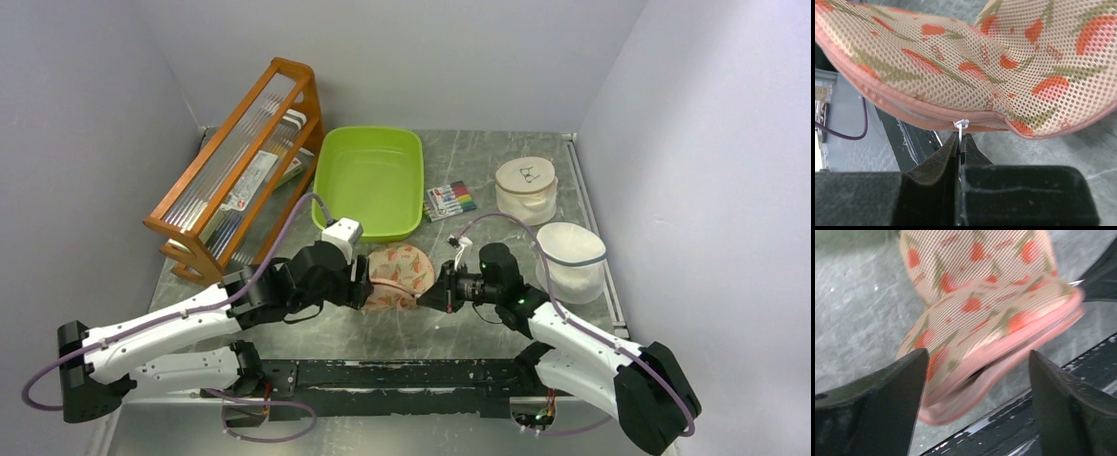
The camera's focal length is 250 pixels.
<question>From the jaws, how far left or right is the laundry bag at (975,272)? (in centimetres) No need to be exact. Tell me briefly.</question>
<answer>1 cm to the left, roughly.</answer>
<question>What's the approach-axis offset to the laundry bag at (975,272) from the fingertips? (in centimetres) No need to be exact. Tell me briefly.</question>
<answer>Looks like 14 cm.</answer>
